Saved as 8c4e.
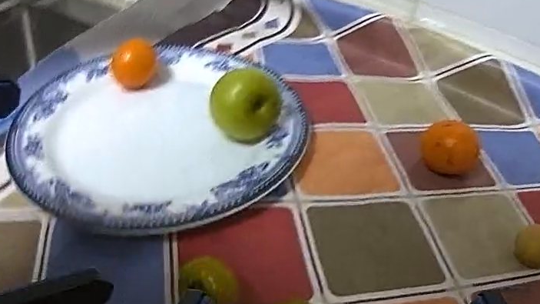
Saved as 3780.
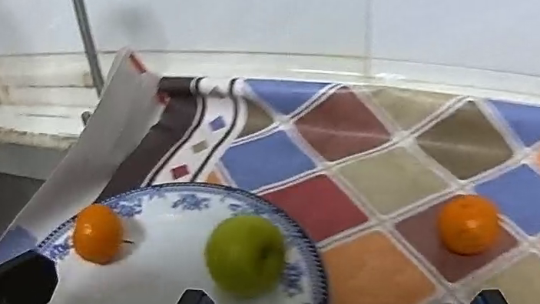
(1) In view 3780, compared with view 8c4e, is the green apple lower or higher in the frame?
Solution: Lower.
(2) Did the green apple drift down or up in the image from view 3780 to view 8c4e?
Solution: Up.
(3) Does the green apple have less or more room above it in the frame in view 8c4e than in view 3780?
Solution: Less.
